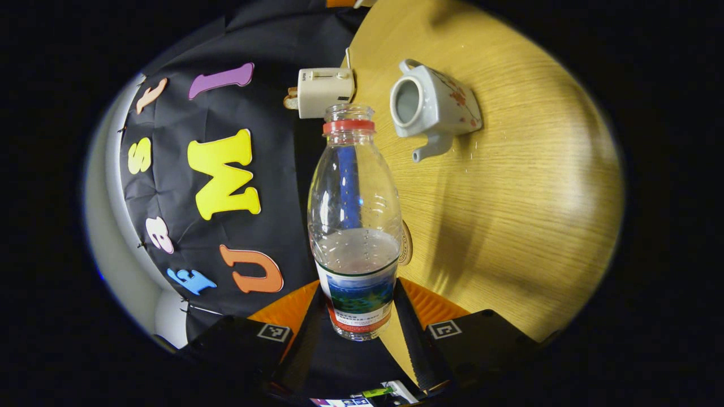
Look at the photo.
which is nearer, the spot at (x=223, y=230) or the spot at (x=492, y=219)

It looks like the spot at (x=492, y=219) is nearer.

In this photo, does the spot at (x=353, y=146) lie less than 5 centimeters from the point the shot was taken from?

nope

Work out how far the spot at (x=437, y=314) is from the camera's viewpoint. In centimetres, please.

It's roughly 8.4 centimeters from the lens.

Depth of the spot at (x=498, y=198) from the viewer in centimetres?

The camera is 12.3 centimeters from the spot at (x=498, y=198).

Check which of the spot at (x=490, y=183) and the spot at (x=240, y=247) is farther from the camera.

Farther: the spot at (x=240, y=247)

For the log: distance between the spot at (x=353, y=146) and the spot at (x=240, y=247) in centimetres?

71.9 centimeters

